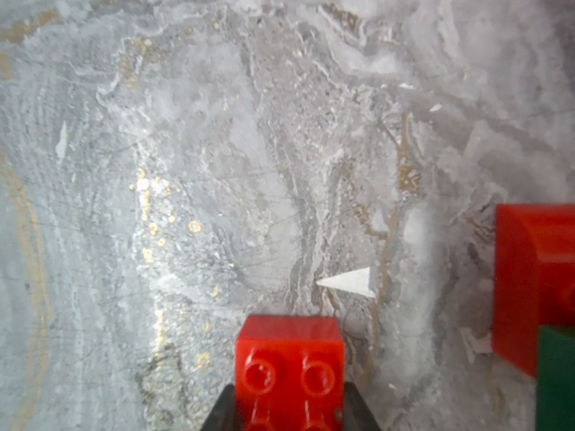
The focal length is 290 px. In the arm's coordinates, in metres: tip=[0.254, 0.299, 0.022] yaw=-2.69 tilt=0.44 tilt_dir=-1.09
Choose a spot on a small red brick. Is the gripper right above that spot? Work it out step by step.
Small red brick: at (289, 375)
Spot straight below the gripper: (293, 401)
Error right in the picture ~ 0.000 m
Error up in the picture ~ 0.013 m
Picture right, in the arm's axes = (cos(yaw), sin(yaw)) = (cos(-2.69), sin(-2.69)) = (-0.900, -0.436)
Picture up, in the arm's axes = (-sin(yaw), cos(yaw)) = (0.436, -0.900)
Move = error right * picture right + error up * picture up = 0.000 * (-0.900, -0.436) + 0.013 * (0.436, -0.900) = (0.006, -0.012) m
Target = tip + move = (0.254, 0.299) + (0.006, -0.012) = (0.260, 0.287) m
Distance to move = sqrt(0.006**2 + (-0.012)**2) = 0.013 m
Lined up (within 0.02 m)? 0.013 < 0.02, so yes
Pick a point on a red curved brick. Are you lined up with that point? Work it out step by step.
Red curved brick: at (559, 257)
Spot straight below the gripper: (293, 401)
Error right in the picture ~ 0.074 m
Error up in the picture ~ 0.047 m
Picture right, in the arm's axes = (cos(yaw), sin(yaw)) = (cos(-2.69), sin(-2.69)) = (-0.900, -0.436)
Picture up, in the arm's axes = (-sin(yaw), cos(yaw)) = (0.436, -0.900)
Move = error right * picture right + error up * picture up = 0.074 * (-0.900, -0.436) + 0.047 * (0.436, -0.900) = (-0.046, -0.075) m
Target = tip + move = (0.254, 0.299) + (-0.046, -0.075) = (0.208, 0.224) m
Distance to move = sqrt((-0.046)**2 + (-0.075)**2) = 0.088 m
Lined up (within 0.02 m)? 0.088 >= 0.02, so no
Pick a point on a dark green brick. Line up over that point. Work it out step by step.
Dark green brick: at (569, 385)
Spot straight below the gripper: (293, 401)
Error right in the picture ~ 0.070 m
Error up in the picture ~ 0.017 m
Picture right, in the arm's axes = (cos(yaw), sin(yaw)) = (cos(-2.69), sin(-2.69)) = (-0.900, -0.436)
Picture up, in the arm's axes = (-sin(yaw), cos(yaw)) = (0.436, -0.900)
Move = error right * picture right + error up * picture up = 0.070 * (-0.900, -0.436) + 0.017 * (0.436, -0.900) = (-0.056, -0.046) m
Target = tip + move = (0.254, 0.299) + (-0.056, -0.046) = (0.198, 0.253) m
Distance to move = sqrt((-0.056)**2 + (-0.046)**2) = 0.072 m
Lined up before moving (within 0.02 m)? 0.072 >= 0.02, so no
